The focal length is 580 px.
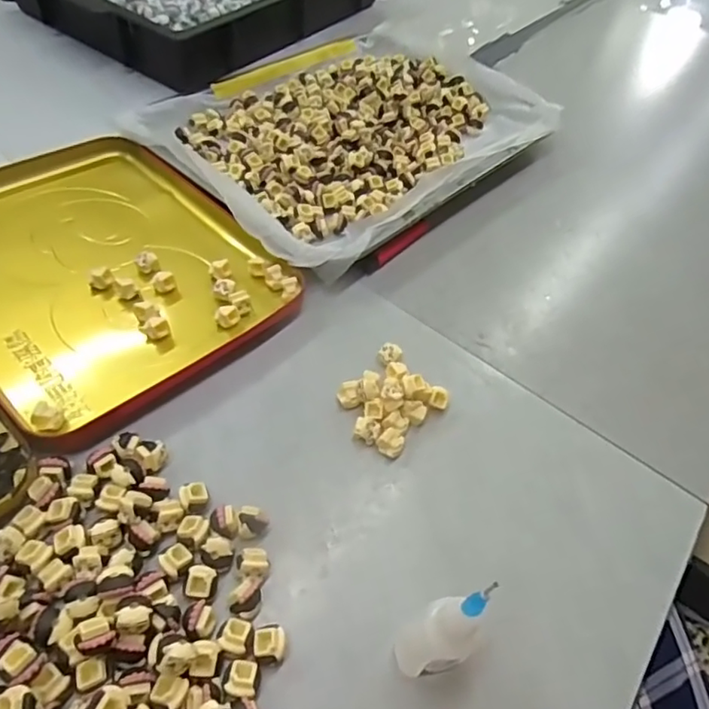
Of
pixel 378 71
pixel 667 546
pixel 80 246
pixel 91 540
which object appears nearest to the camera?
pixel 91 540

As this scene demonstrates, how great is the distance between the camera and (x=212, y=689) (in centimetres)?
24.8

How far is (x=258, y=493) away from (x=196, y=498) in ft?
0.115

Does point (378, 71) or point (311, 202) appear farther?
point (378, 71)

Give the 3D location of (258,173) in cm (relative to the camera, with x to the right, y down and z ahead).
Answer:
(-8.0, -15.1, 48.0)

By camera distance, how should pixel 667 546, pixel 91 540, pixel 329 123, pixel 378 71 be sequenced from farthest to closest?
1. pixel 378 71
2. pixel 329 123
3. pixel 667 546
4. pixel 91 540

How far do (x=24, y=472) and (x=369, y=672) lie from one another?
19.8cm

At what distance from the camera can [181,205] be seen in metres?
0.473

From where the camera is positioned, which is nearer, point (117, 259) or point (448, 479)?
point (448, 479)

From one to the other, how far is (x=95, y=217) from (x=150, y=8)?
0.859 feet

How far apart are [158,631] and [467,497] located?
0.179m

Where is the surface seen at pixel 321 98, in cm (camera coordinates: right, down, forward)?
(-3.2, -24.9, 55.8)

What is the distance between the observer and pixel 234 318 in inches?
15.20

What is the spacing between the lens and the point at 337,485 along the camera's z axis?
334mm

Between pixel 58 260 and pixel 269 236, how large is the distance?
0.153 m

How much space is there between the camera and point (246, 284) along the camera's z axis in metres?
0.422

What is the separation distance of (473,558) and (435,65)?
0.518 metres

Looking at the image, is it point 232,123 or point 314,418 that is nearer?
point 314,418

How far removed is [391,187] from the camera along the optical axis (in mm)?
494

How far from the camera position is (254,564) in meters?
0.283

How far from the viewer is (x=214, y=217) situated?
0.452 metres

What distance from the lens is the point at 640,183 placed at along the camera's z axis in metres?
1.501

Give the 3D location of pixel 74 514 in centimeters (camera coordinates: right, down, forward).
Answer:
(-14.0, 8.0, 28.7)
